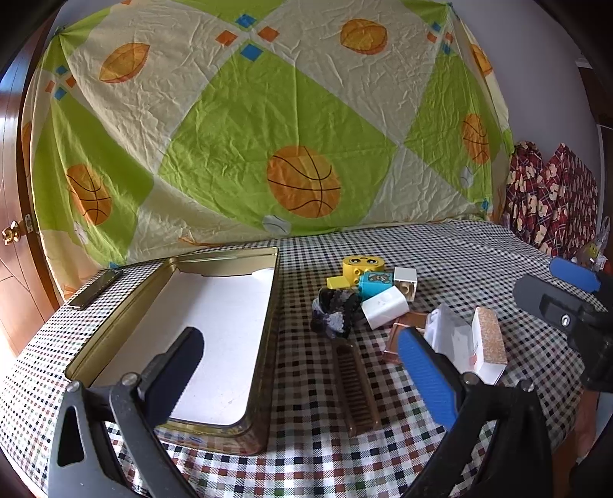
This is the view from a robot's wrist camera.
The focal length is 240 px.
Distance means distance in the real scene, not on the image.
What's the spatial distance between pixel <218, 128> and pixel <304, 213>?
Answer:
About 25.6 cm.
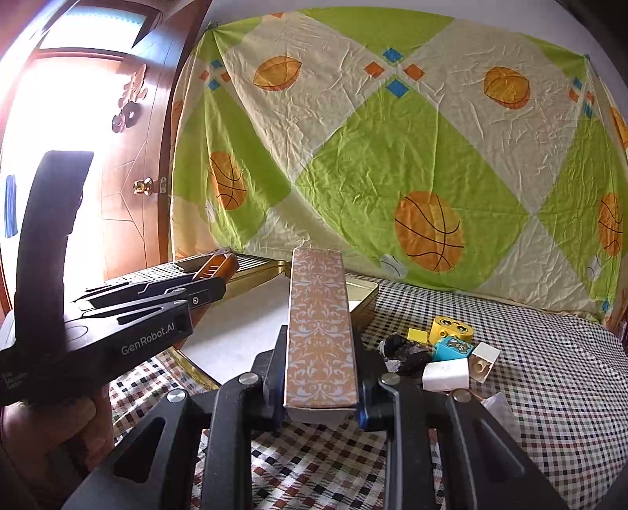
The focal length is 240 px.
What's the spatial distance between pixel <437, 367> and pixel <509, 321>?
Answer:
About 28.0 cm.
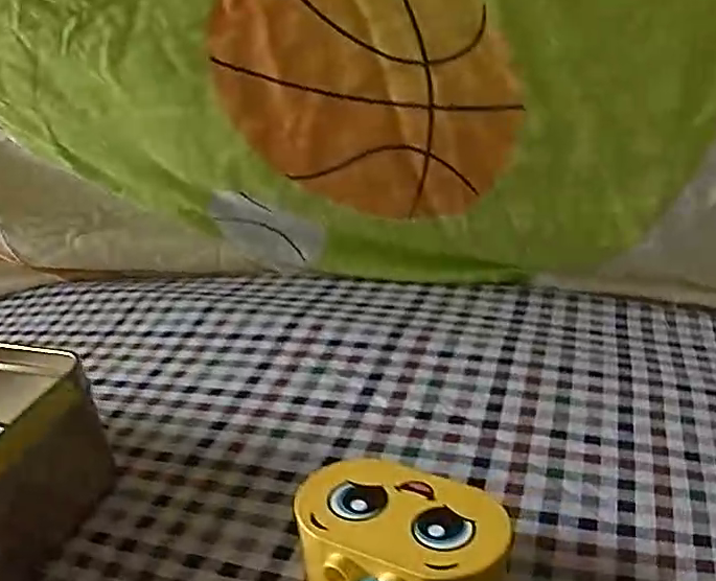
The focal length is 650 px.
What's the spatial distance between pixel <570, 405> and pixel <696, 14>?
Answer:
About 20.2 cm.
